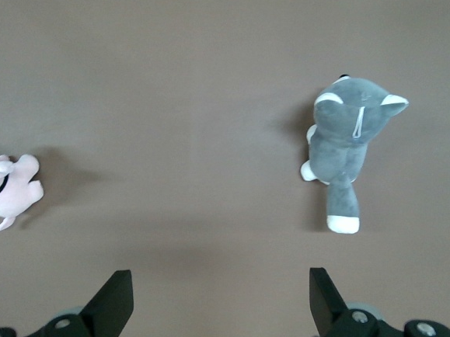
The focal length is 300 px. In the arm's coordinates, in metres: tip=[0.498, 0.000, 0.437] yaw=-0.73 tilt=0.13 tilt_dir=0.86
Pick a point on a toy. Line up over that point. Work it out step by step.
Toy: at (352, 110)
Going straight down, the gripper lands at: (234, 198)
Error right in the image ≈ 0.182 m
Error up in the image ≈ 0.144 m
Image right, in the arm's axes = (cos(yaw), sin(yaw)) = (cos(-0.73), sin(-0.73)) = (0.745, -0.667)
Image up, in the arm's axes = (-sin(yaw), cos(yaw)) = (0.667, 0.745)
Move = error right * image right + error up * image up = 0.182 * (0.745, -0.667) + 0.144 * (0.667, 0.745) = (0.232, -0.014) m
Target = tip + move = (0.498, 0.000) + (0.232, -0.014) = (0.730, -0.014) m
Length of the move = sqrt(0.232^2 + (-0.014)^2) = 0.232 m
Lined up to begin with (within 0.02 m)? 0.232 >= 0.02, so no
